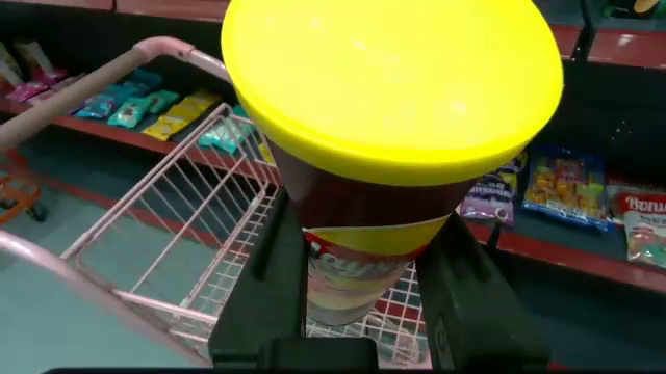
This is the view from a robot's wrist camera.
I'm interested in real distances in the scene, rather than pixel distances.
I'd like to know the distance between the spot at pixel <191, 72> and the spot at pixel <621, 135>. Answer: 123.0 cm
Along the viewing direction, how far away is the spot at pixel <191, 72>? Answer: 112.9 cm
distance from camera to the spot at pixel <561, 311>? Answer: 98.8 cm
Identify whichever of the spot at pixel <90, 34> and the spot at pixel <621, 135> lies farther from the camera. Answer: the spot at pixel <90, 34>
Give me the direct distance from the spot at pixel <102, 320> to the spot at pixel <90, 34>. Answer: 101.9 cm
Depth reading at the spot at pixel <29, 350>? Answer: 110.7 cm
What's the distance to the spot at pixel <102, 320> from the camera position? Answer: 114.9 cm
please estimate depth for the spot at pixel <129, 118> Answer: 106.3 cm
